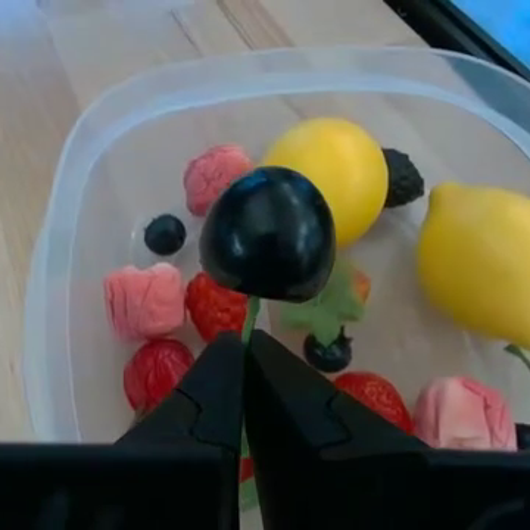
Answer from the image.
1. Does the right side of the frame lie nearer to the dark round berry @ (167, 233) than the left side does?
No
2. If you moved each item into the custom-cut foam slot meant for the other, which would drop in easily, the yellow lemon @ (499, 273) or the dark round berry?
The dark round berry
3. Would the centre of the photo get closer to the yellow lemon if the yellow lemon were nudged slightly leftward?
Yes
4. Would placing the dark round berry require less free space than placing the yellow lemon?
Yes
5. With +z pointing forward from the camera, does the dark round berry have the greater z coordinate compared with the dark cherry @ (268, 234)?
Yes
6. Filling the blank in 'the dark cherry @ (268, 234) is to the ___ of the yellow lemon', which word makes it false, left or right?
Right
